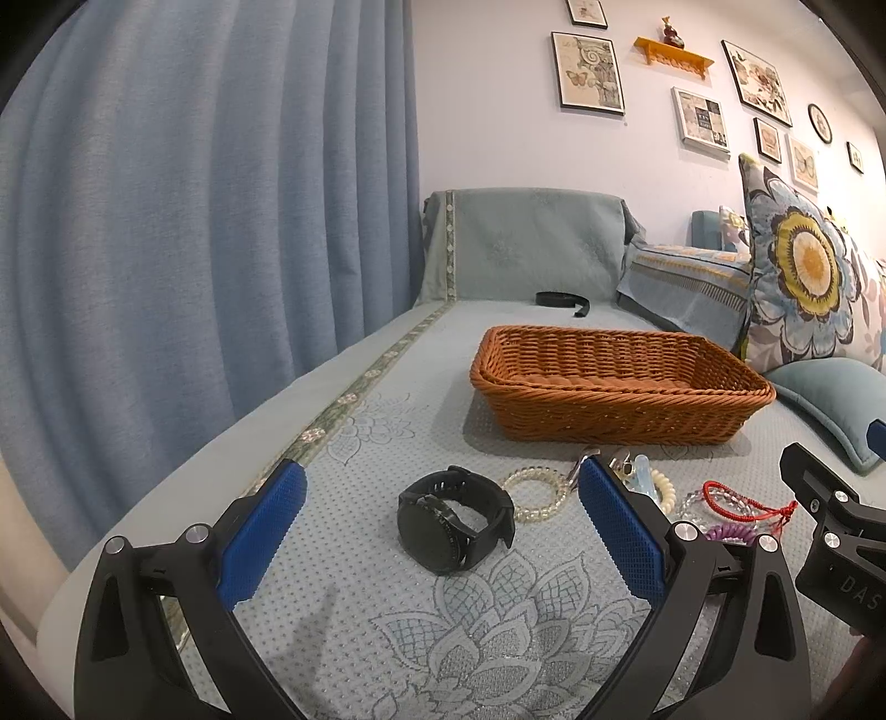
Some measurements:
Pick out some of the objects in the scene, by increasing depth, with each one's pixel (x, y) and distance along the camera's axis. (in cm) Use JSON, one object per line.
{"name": "black smartwatch", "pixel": [431, 532], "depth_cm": 16.0}
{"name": "pearl bead bracelet", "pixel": [547, 476], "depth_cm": 23.0}
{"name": "brown wicker basket", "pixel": [538, 382], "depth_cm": 38.0}
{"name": "black strap", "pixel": [551, 299], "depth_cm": 108.4}

